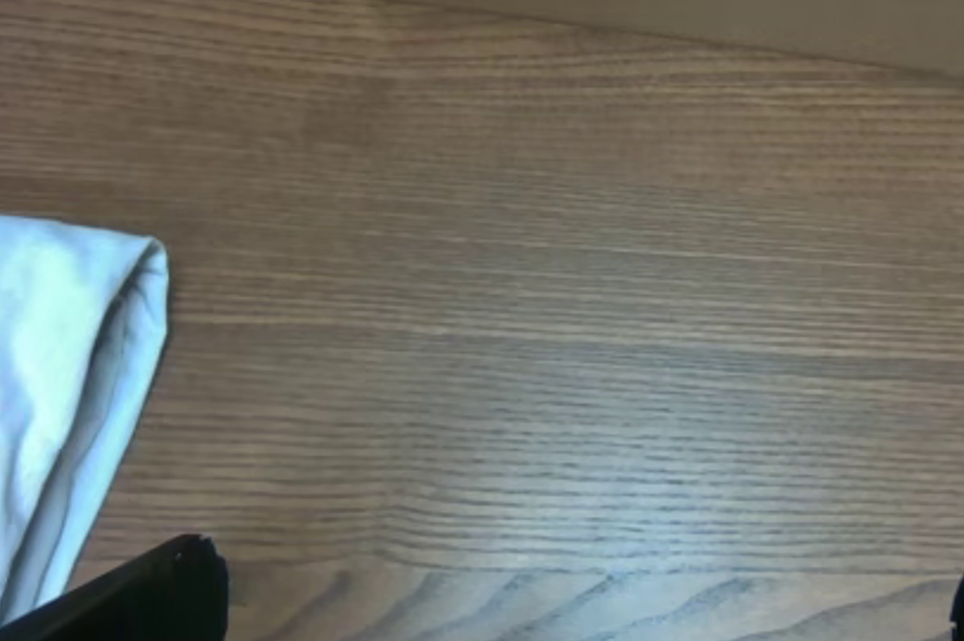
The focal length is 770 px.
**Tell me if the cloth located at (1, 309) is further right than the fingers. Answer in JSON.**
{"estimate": false}

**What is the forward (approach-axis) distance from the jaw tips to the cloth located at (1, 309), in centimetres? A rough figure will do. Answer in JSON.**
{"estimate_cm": 14}

